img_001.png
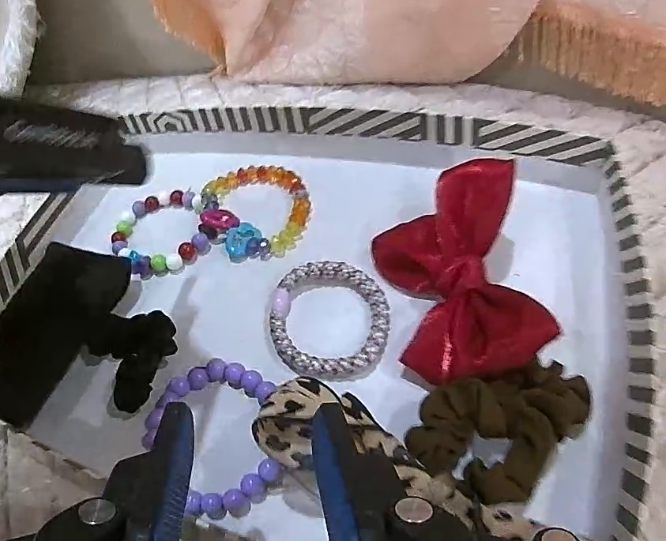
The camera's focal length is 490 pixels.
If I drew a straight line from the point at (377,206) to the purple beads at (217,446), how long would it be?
15.1 cm.
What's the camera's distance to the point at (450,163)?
27.4 cm.
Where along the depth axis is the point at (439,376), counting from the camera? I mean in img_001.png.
18.8 cm.
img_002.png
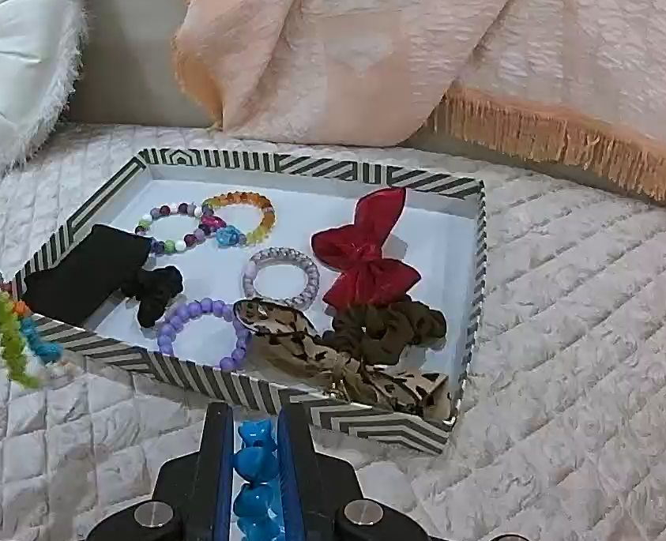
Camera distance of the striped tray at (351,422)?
24.4 cm.
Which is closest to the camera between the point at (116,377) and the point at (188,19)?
The point at (116,377).
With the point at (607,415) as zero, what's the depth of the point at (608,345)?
3.9 cm.
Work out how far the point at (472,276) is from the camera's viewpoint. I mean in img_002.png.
33.3 cm.
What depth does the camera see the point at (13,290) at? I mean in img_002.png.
31.4 cm.
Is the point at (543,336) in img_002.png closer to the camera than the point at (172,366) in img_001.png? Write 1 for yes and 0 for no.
0
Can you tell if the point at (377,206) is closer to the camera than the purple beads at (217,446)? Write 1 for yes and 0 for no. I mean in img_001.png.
0
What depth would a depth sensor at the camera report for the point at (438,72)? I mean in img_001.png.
33.2 cm.
